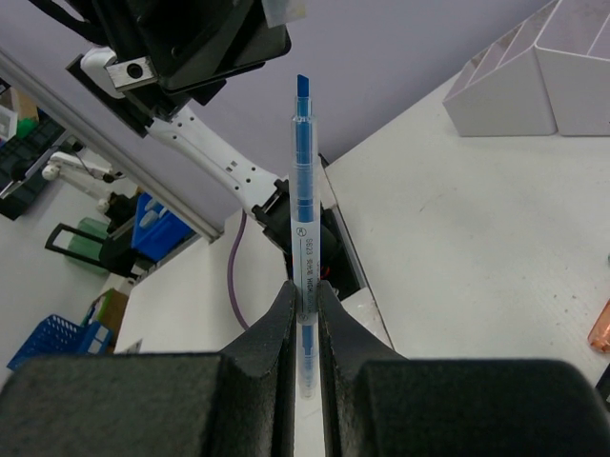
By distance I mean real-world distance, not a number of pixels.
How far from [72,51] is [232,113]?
27.6 cm

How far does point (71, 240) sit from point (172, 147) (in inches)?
79.18

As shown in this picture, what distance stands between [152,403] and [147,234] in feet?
3.676

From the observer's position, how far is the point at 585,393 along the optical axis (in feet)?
0.107

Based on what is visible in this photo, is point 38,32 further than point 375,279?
Yes

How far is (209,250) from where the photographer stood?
33.44 inches

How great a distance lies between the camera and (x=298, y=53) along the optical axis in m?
0.677

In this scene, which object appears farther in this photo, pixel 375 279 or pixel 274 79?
pixel 274 79

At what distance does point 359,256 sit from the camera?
56.6cm

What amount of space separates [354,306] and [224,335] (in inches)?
10.12

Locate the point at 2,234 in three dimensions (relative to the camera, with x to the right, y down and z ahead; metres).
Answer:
(-2.073, 0.003, 2.474)

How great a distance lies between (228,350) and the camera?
81mm

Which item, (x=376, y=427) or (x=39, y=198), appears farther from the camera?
(x=39, y=198)

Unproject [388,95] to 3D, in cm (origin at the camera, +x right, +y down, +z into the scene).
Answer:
(15.3, -27.9, 75.2)

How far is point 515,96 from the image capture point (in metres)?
0.467

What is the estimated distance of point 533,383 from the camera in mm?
33

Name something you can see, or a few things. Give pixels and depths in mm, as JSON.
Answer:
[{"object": "blue pen", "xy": [303, 190], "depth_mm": 119}]

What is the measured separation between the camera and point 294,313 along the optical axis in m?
0.111
